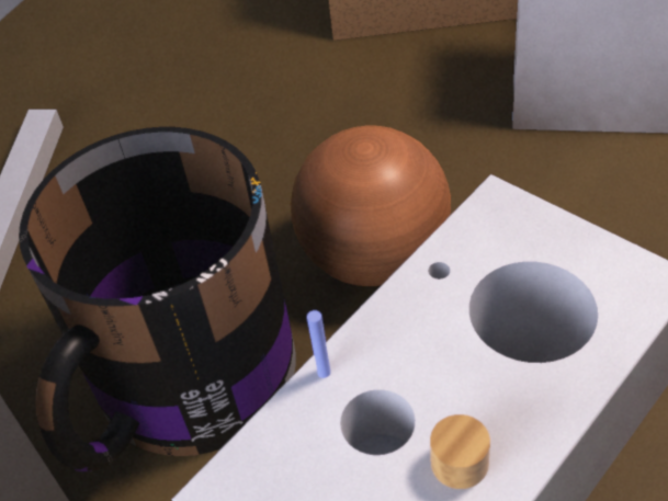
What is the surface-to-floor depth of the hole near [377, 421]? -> Approximately 2.8 centimetres
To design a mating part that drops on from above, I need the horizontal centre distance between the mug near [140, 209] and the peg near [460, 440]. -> Approximately 13.1 centimetres
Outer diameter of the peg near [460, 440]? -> Approximately 1.7 centimetres
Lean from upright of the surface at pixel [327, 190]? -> Approximately 53 degrees
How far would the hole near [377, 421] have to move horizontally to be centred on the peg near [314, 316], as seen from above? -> Approximately 2.5 centimetres
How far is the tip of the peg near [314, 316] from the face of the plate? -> Approximately 3.0 centimetres
